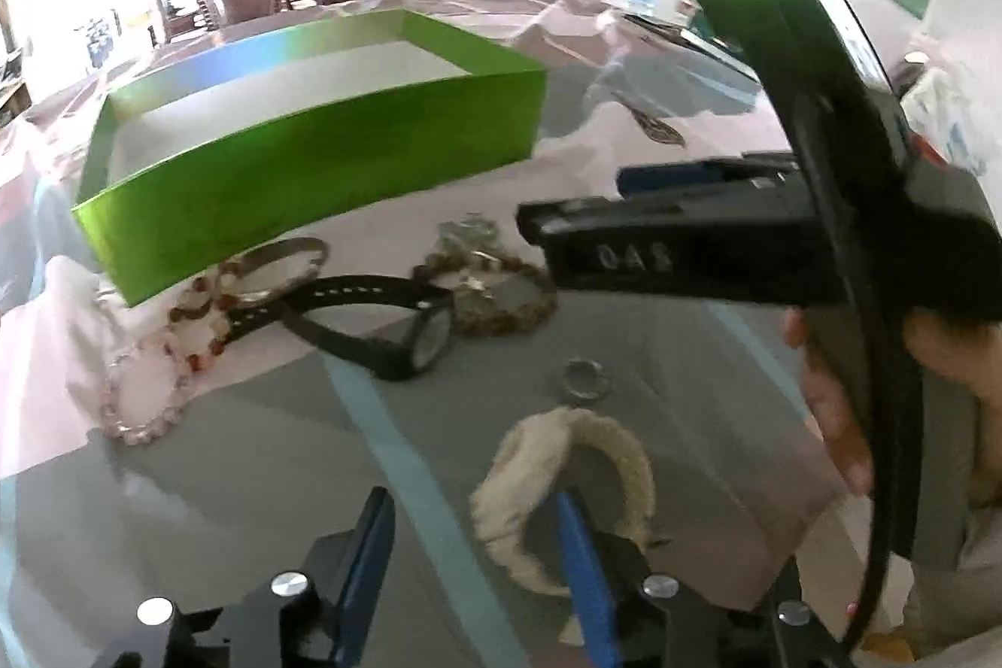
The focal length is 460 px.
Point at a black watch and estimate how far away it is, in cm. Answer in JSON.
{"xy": [390, 359], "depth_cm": 18.5}
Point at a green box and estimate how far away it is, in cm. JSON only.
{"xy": [223, 196], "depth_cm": 19.4}
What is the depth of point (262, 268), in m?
0.222
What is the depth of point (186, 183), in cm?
17.5
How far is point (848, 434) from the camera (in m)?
0.109
